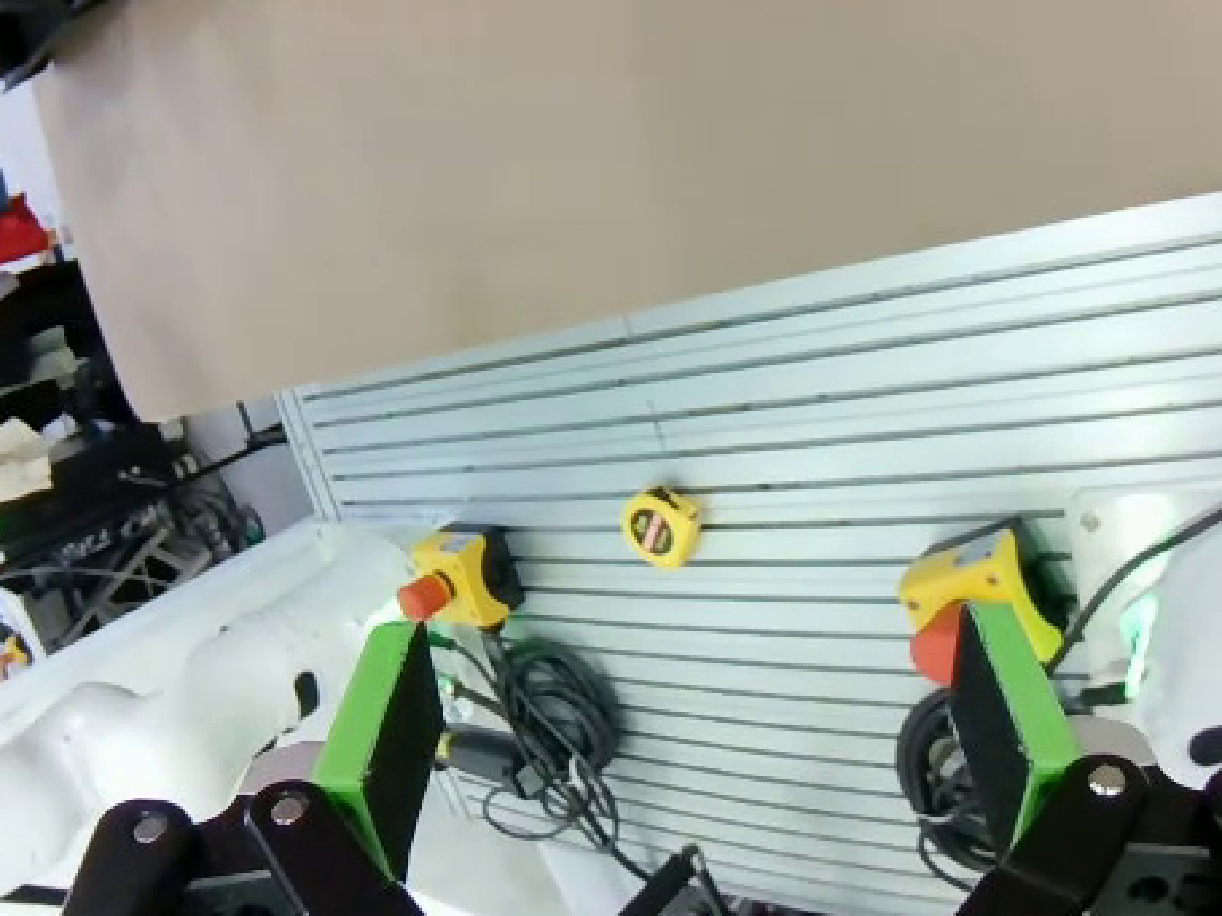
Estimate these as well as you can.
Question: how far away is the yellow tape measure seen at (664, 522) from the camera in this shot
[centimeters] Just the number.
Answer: 71.8

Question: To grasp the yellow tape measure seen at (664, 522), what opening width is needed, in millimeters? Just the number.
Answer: 60

